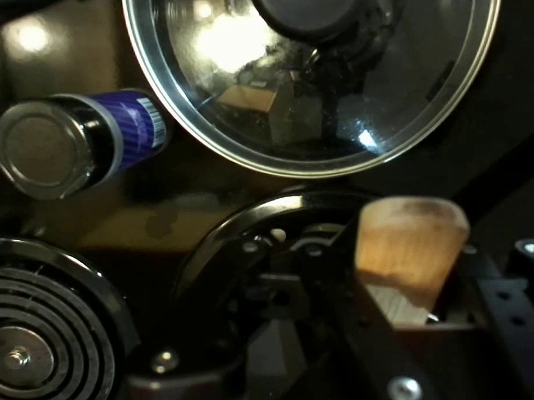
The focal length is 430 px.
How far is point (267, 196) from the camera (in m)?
0.303
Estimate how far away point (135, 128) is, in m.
0.229
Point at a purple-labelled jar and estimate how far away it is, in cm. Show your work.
Position in the image: (71, 138)
Edges: (64, 94), (99, 182)
Size in pixels = √((99 − 64)² + (182 − 94)²) = 95 px
Actual size ≈ 4.2 cm
Depth = focal length × actual size ÷ size in pixels = 430 × 4.2 ÷ 95 = 19.0 cm
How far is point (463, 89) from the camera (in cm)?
24.8
